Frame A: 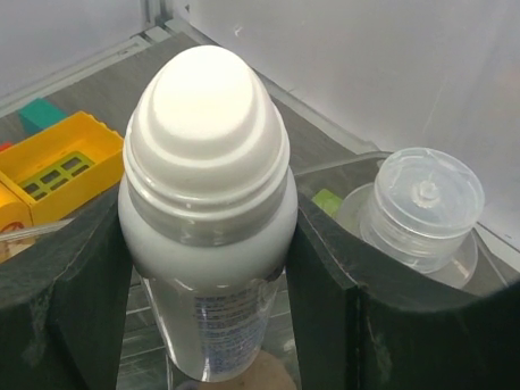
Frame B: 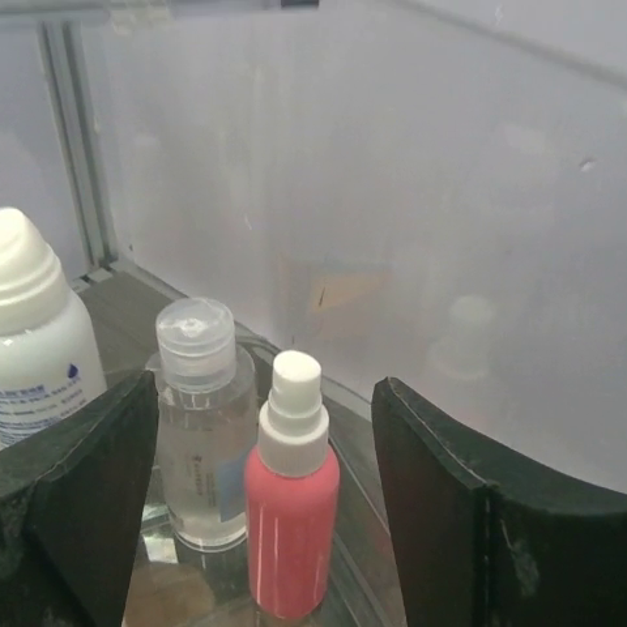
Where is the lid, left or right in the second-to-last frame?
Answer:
Right.
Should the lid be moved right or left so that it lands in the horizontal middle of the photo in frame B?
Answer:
Right.
